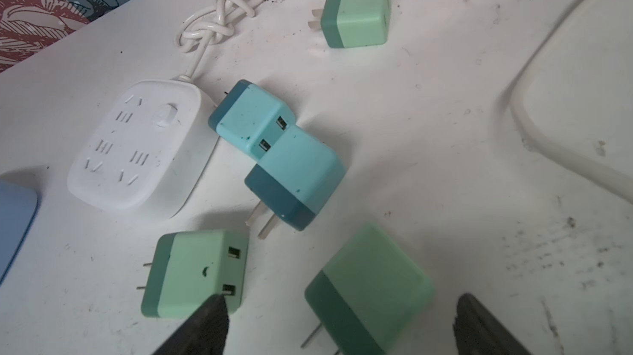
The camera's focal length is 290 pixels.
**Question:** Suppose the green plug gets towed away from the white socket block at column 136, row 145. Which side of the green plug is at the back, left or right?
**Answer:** left

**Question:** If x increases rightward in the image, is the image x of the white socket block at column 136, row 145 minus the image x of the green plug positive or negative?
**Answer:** negative

